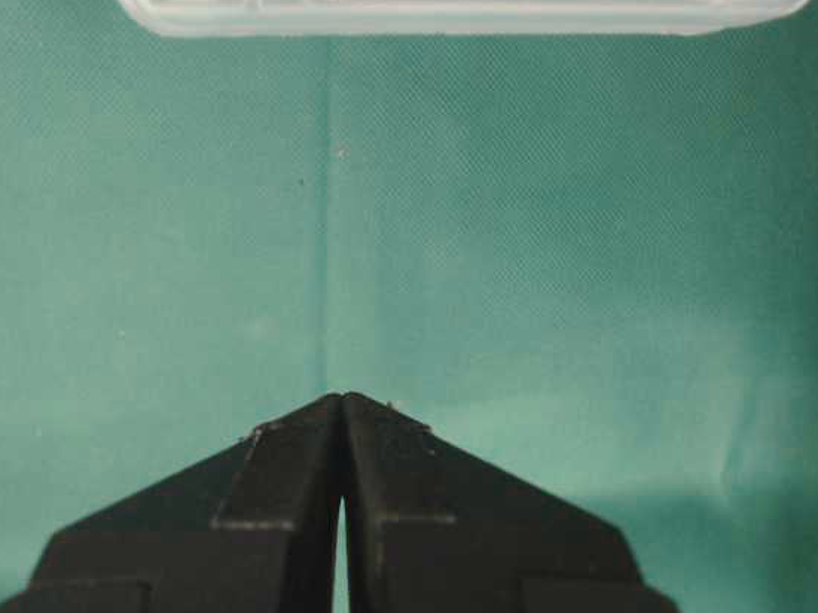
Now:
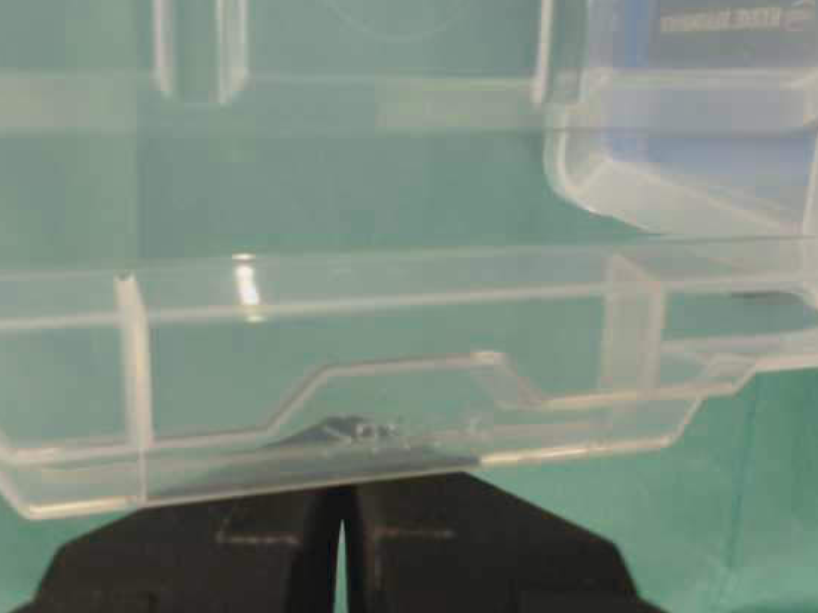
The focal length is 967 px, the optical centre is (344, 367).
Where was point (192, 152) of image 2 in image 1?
out of view
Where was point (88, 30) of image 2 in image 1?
out of view
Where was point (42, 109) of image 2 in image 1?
out of view
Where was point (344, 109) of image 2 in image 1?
out of view
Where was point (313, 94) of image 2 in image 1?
out of view
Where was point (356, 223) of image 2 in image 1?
out of view
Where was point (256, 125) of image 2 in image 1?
out of view
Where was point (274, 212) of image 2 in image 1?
out of view
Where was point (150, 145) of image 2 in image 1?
out of view
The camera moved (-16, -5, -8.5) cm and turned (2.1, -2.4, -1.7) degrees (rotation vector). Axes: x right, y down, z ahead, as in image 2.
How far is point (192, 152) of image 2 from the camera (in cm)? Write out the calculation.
Same point in image 1: out of view, so can't triangulate
Estimated depth ≈ 31.5 cm
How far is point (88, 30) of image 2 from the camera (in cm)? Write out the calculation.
Same point in image 1: out of view, so can't triangulate
Estimated depth ≈ 30.0 cm
